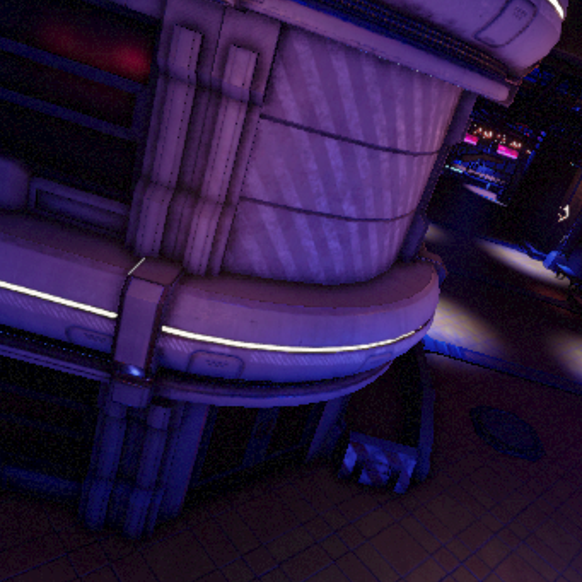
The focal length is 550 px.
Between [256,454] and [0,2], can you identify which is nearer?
[0,2]

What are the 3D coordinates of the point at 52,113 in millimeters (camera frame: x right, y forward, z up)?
(-2761, 6792, 2084)

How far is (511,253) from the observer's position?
3212 cm

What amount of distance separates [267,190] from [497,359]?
1397 centimetres

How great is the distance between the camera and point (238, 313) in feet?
21.4

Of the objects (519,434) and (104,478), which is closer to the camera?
(104,478)

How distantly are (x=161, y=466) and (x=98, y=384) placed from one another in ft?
5.12

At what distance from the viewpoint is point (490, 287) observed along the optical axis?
987 inches

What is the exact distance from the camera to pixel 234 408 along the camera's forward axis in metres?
9.05

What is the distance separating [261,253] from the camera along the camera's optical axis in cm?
714

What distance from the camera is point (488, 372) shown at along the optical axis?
674 inches

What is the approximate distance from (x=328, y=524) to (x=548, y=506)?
5663 millimetres

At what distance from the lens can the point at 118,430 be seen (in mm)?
8147

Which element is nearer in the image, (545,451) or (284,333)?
(284,333)

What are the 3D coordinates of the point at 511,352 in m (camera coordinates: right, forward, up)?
(8.06, 19.07, -2.24)

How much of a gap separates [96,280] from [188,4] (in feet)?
10.2

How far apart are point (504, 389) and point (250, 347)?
12.3 meters

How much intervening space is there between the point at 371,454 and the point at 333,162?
6590mm

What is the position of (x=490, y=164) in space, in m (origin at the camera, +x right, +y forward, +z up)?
(23.85, 62.63, 14.95)

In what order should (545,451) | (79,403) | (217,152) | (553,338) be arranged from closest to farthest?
(217,152) → (79,403) → (545,451) → (553,338)

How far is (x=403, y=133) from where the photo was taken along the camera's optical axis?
707 cm

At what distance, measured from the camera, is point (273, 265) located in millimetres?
7263

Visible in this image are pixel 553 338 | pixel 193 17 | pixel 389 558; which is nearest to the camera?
pixel 193 17
